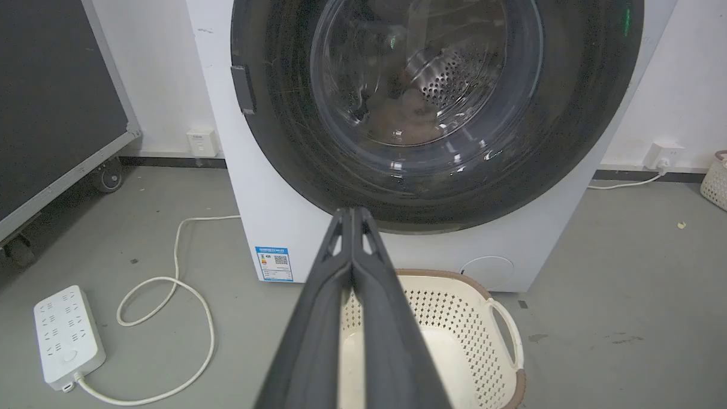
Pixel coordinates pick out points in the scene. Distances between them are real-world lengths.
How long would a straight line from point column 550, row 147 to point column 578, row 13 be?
Roughly 16.4 cm in a straight line.
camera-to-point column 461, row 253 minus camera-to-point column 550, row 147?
Approximately 19.1 cm.
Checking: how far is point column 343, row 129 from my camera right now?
47.7 cm.
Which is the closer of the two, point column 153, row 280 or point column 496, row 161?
That's point column 496, row 161.
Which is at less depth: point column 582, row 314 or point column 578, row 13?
The closer one is point column 578, row 13.
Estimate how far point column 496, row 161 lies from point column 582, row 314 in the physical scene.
Best guess: 48.8 cm.
